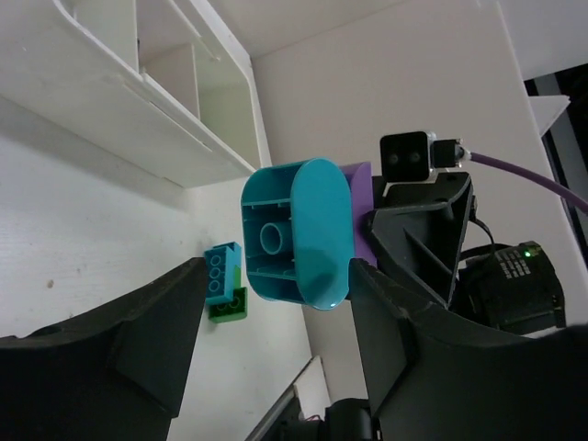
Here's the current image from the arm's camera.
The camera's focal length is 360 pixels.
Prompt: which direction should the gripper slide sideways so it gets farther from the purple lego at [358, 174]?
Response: Left.

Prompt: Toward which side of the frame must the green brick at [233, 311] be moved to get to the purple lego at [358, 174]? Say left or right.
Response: Right.

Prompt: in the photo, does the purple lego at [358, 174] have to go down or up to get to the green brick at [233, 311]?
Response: Down.

